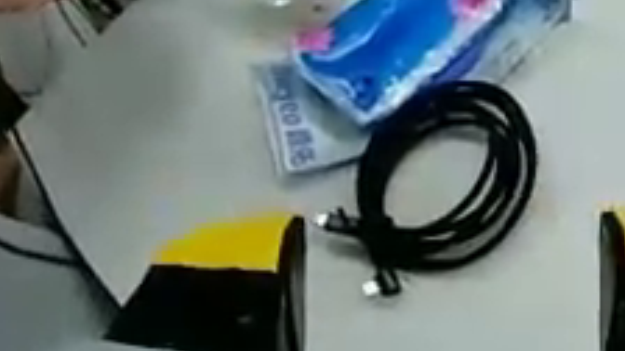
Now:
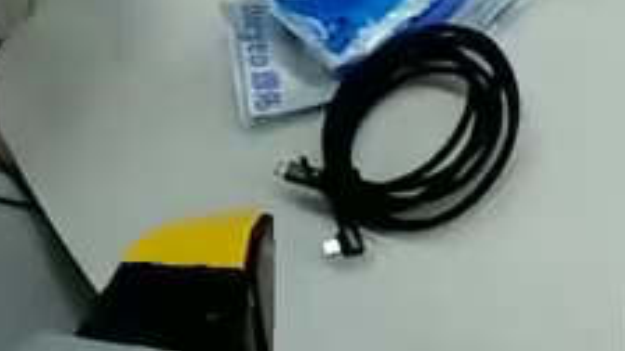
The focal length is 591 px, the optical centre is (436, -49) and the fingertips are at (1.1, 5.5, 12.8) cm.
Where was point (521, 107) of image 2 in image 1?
[538, 153]
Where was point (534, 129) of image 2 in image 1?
[550, 173]
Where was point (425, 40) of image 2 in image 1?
[446, 94]
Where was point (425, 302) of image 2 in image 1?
[453, 335]
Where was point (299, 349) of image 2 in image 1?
out of view
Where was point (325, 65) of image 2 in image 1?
[354, 121]
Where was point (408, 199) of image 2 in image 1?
[439, 242]
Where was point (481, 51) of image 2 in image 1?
[498, 103]
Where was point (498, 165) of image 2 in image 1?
[518, 208]
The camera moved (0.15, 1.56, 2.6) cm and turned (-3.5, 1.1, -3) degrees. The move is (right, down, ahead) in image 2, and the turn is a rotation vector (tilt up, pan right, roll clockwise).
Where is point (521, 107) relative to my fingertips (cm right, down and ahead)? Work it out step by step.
Match in image 1: (538, 153)
Lens distortion: too large to triangulate
Depth ≈ 27.2 cm
Right of the camera ≈ 4.1 cm
Down from the camera ≈ 7.4 cm
From the fingertips = (right, down, depth) − fingertips = (4.1, 7.4, 27.2) − (1.1, 5.5, 12.8) = (3.0, 1.9, 14.4) cm
Between the fingers? no
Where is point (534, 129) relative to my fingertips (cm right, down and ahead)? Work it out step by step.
Match in image 1: (550, 173)
Lens distortion: too large to triangulate
Depth ≈ 26.1 cm
Right of the camera ≈ 4.5 cm
Down from the camera ≈ 8.2 cm
From the fingertips = (right, down, depth) − fingertips = (4.5, 8.2, 26.1) − (1.1, 5.5, 12.8) = (3.4, 2.7, 13.3) cm
Between the fingers? no
